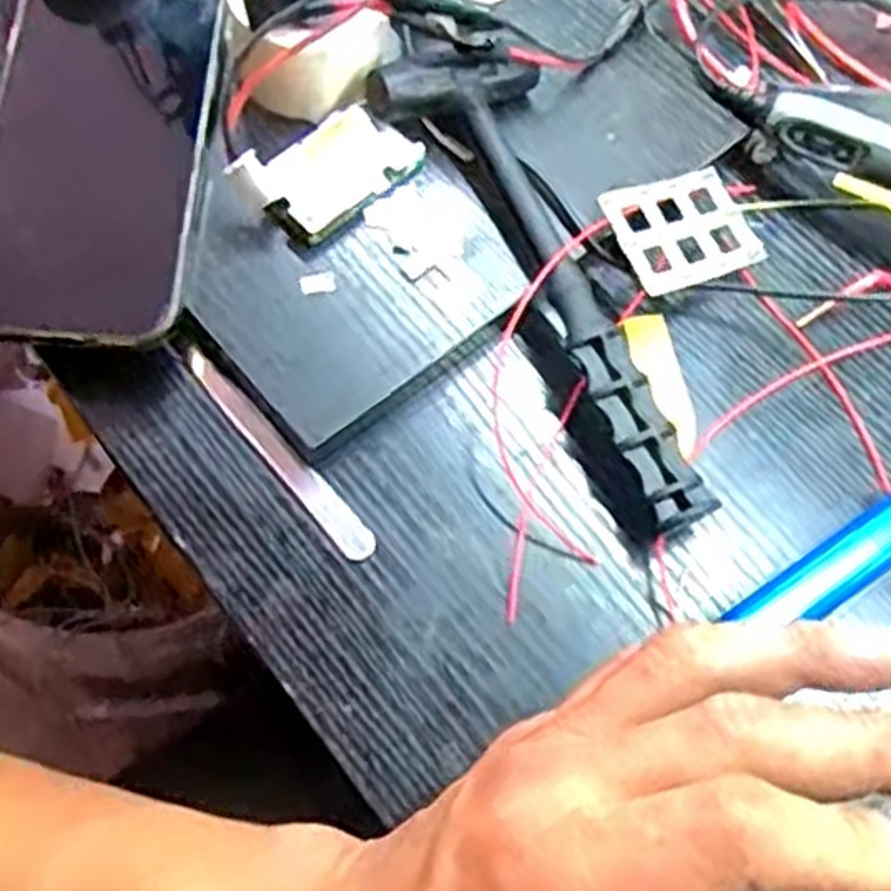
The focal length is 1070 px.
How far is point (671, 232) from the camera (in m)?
0.416
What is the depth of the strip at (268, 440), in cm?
38.4
